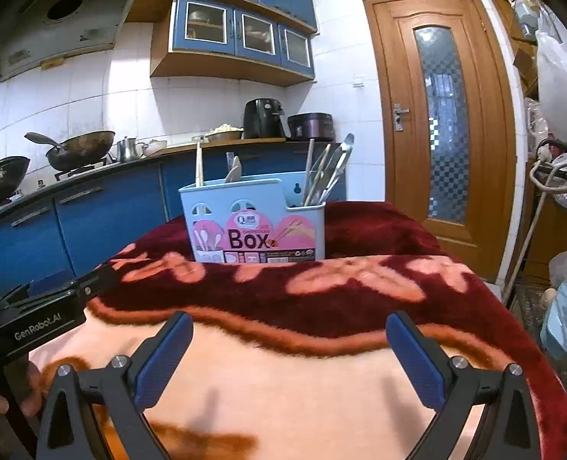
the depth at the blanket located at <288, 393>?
4.6 inches from the camera.
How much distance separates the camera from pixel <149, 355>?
Estimated at 2.7 inches.
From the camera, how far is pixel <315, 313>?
It's about 7.4 inches away.
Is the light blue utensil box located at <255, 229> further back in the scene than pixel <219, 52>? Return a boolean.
false
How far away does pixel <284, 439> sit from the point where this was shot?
3.3 inches from the camera.
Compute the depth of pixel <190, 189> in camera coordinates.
That's 11.1 inches.
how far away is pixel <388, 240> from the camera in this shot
Somewhere near 13.1 inches.
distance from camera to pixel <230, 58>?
38.8 inches from the camera.
